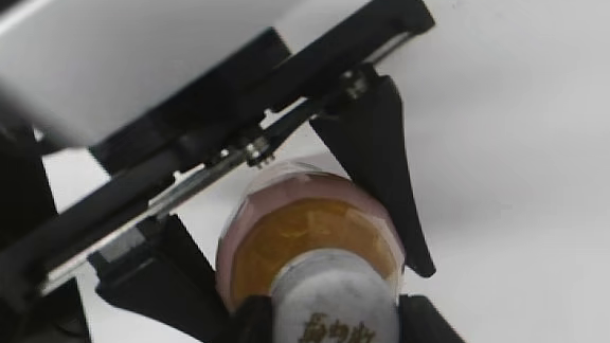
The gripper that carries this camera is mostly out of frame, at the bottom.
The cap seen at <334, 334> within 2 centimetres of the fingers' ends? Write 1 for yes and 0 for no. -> 1
